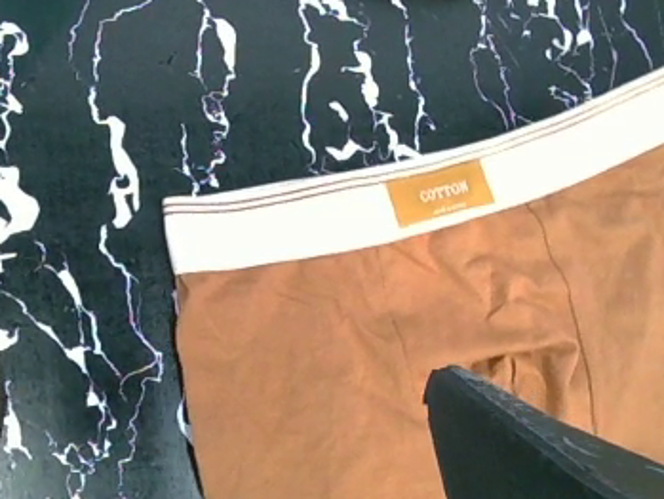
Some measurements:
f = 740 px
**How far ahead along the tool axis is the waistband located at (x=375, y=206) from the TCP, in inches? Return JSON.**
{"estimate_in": 7}

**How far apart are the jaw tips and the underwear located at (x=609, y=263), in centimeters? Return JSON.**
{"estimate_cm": 29}

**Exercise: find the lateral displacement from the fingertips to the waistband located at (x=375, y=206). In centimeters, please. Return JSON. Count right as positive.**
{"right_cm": 7}

